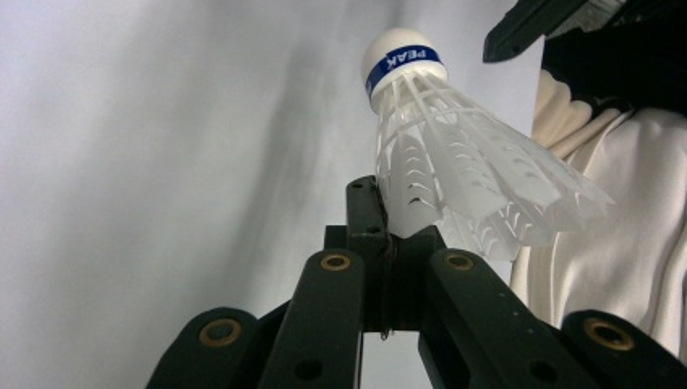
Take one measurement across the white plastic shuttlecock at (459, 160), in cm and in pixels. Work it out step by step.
Actual size ≈ 3.8 cm
Opposite edges: (396, 234), (497, 118)
Apparent size = √((497 - 396)² + (234 - 118)²) = 154 px
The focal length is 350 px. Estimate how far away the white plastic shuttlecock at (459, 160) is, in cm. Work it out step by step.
Distance = focal length × actual size / apparent size = 350 × 3.8 / 154 = 8.6 cm
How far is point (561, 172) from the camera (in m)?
0.081
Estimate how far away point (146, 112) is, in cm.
15.9
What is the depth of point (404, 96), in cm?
9.2
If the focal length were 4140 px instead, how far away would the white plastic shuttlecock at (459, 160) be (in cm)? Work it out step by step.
Distance = focal length × actual size / apparent size = 4140 × 3.8 / 154 = 102.2 cm
